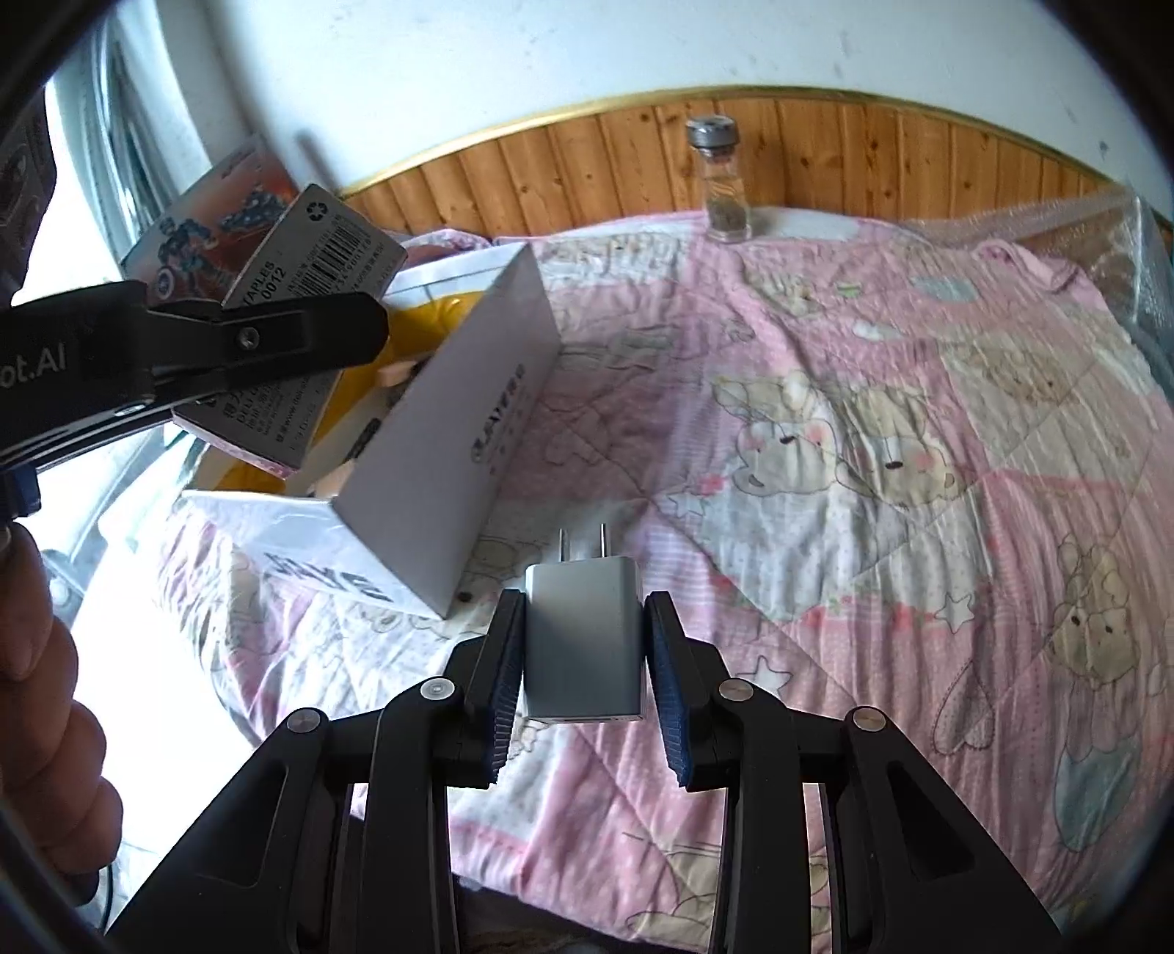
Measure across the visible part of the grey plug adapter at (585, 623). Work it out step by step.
Actual size ~ 2.9 cm
Endpoints: (526, 623), (640, 623)
Size in the image = 640 - 526 = 114 px
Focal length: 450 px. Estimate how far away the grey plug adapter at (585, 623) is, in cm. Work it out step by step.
Distance from the camera = focal length * actual size / size in the image = 450 * 2.9 / 114 = 11.4 cm
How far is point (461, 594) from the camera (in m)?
0.28
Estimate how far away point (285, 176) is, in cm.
65.0
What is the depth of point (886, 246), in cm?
46.8
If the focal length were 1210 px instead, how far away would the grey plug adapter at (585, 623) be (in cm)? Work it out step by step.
Distance from the camera = focal length * actual size / size in the image = 1210 * 2.9 / 114 = 30.8 cm
